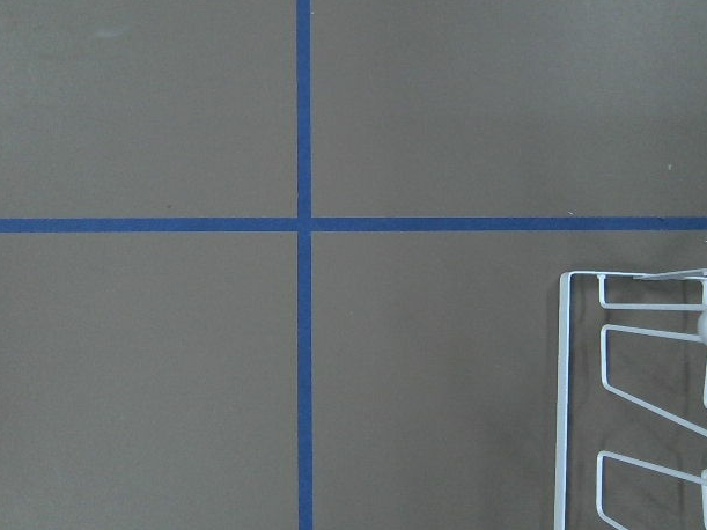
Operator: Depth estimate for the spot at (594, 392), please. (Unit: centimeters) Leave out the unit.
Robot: 39.0
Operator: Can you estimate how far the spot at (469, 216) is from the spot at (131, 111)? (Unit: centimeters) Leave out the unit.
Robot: 26.0
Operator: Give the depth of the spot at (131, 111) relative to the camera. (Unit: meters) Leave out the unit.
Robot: 0.393
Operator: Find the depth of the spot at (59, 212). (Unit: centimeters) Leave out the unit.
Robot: 38.6
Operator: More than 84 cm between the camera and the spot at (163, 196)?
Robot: no
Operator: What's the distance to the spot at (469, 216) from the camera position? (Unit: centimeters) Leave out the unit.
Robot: 39.7
